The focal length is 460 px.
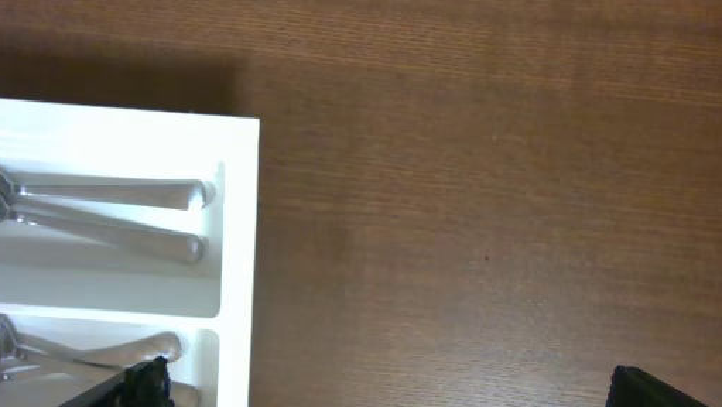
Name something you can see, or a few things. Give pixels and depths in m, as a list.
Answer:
- tray [236,250]: 0.268 m
- table [531,178]: 0.304 m

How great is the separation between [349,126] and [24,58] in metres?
0.219

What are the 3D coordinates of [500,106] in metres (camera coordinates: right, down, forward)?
(0.094, -0.064, 0.303)

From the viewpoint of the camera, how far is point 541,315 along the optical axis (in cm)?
30.9

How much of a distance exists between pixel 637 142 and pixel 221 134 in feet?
0.879

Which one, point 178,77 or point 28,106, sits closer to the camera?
point 28,106

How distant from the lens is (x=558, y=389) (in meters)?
0.311

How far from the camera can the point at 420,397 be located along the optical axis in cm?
31.6

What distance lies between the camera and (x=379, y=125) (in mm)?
307

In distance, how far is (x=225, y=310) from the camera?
0.270 meters

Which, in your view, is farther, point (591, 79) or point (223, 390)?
point (591, 79)

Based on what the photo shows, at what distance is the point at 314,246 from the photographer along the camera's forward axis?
0.313 metres

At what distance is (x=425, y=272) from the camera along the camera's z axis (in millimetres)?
311

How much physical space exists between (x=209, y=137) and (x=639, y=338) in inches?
12.28

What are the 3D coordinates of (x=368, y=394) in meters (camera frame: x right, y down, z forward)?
(0.005, 0.134, 0.317)

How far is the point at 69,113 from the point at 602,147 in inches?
12.94

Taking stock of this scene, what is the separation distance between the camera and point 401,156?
12.11 inches

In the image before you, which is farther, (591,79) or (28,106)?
(591,79)
